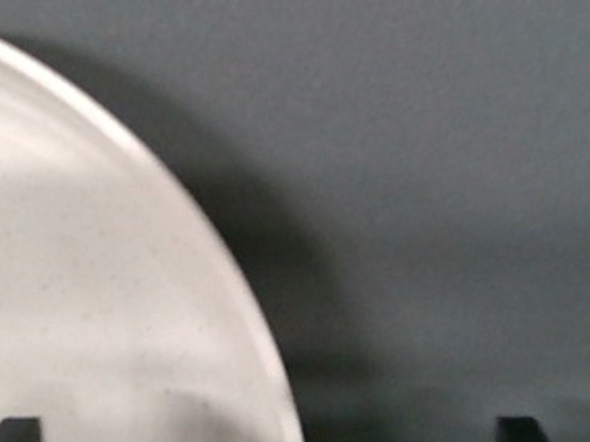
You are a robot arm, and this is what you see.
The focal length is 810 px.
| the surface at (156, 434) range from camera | 19.0 cm |
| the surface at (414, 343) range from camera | 17.6 cm |
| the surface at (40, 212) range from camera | 17.9 cm |
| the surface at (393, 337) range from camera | 17.7 cm |
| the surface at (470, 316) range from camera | 17.2 cm |
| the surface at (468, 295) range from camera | 17.1 cm |
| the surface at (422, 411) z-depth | 18.0 cm |
